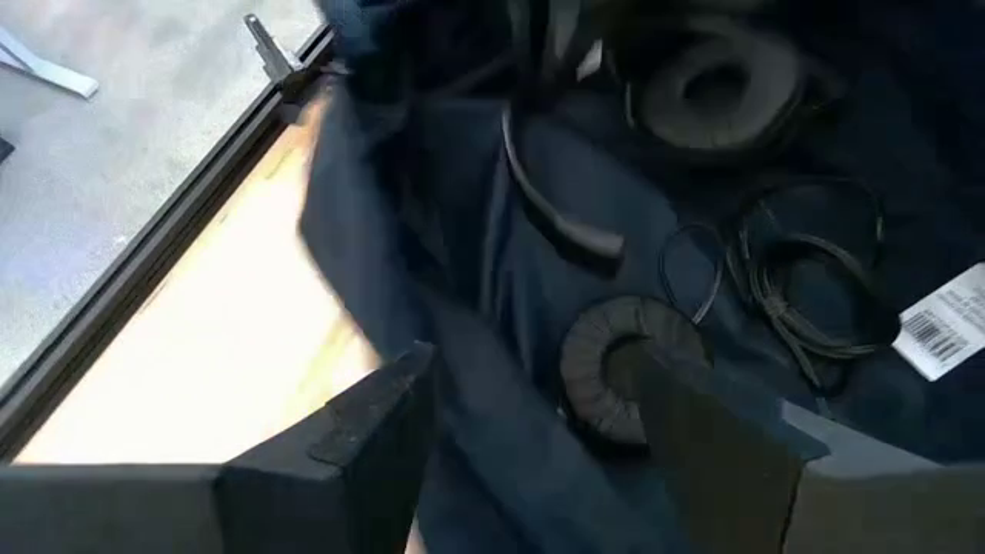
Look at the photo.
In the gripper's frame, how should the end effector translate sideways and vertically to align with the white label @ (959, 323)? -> right: 21.0 centimetres, down: 4.4 centimetres
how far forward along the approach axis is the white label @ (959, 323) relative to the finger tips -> roughly 11.8 centimetres
